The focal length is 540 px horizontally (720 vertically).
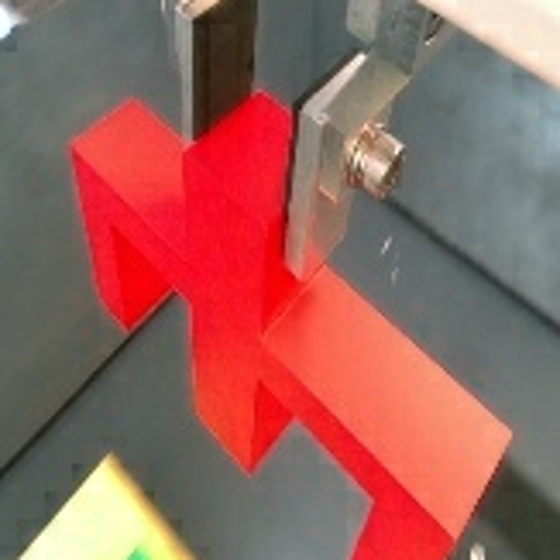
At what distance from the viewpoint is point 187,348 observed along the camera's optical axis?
0.470 metres

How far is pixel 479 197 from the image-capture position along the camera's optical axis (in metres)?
0.540

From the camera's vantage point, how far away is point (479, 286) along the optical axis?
0.534m

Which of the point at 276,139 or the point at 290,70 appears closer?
the point at 276,139

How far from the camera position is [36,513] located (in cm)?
38.5

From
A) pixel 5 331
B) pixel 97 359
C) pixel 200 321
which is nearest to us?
pixel 200 321

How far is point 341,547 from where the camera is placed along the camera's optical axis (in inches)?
15.61

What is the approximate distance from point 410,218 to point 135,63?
0.968 feet

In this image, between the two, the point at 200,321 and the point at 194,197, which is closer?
the point at 194,197

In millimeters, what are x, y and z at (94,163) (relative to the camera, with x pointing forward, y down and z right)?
(194, -32, -68)

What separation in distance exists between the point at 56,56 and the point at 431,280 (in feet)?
1.212

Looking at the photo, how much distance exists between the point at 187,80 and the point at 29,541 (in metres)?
0.337

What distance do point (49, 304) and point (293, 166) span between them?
348 mm

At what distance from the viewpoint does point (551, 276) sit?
512 mm

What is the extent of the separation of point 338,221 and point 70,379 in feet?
1.139

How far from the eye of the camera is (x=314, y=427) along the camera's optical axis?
0.530 feet

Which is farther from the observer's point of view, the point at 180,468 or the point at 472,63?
the point at 472,63

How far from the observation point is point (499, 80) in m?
0.536

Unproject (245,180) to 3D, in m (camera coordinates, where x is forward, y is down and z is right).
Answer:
(0.144, -0.020, -0.009)

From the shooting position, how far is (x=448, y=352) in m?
0.492

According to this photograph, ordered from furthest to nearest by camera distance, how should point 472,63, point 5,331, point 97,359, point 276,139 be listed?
point 472,63 > point 97,359 > point 5,331 > point 276,139

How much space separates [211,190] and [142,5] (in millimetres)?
380

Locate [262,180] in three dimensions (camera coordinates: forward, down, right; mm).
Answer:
(145, -20, -5)
